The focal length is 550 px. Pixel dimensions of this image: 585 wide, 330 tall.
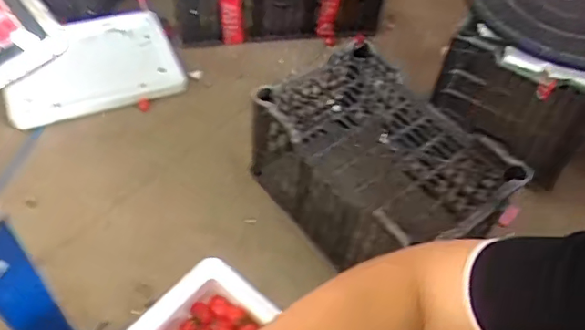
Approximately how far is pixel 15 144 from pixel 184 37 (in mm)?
420

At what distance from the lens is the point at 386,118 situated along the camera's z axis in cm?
94.9

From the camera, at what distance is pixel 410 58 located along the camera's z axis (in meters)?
1.32

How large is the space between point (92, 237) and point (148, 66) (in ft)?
1.38

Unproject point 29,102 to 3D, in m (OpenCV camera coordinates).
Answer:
(-0.517, -0.123, 1.091)

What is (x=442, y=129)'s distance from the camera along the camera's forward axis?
941 millimetres

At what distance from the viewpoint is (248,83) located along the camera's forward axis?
1222 millimetres

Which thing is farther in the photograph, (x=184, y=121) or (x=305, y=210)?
(x=184, y=121)

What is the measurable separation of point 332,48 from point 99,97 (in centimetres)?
53.4

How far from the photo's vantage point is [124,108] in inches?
44.42

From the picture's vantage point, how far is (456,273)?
0.39 m

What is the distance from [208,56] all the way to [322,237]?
20.11 inches

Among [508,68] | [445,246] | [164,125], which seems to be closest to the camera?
[445,246]

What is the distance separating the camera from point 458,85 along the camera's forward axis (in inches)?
41.46

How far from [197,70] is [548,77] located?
707 millimetres

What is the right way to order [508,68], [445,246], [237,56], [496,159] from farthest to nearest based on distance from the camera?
[237,56], [508,68], [496,159], [445,246]

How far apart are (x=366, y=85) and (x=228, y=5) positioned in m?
0.38

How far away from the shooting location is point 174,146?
1096 mm

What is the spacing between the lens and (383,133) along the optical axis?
91.8cm

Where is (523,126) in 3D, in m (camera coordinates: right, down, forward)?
(0.437, -0.073, 1.048)

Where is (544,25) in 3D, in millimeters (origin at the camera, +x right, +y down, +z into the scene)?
(415, -229, 912)

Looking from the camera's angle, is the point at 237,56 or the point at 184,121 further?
the point at 237,56
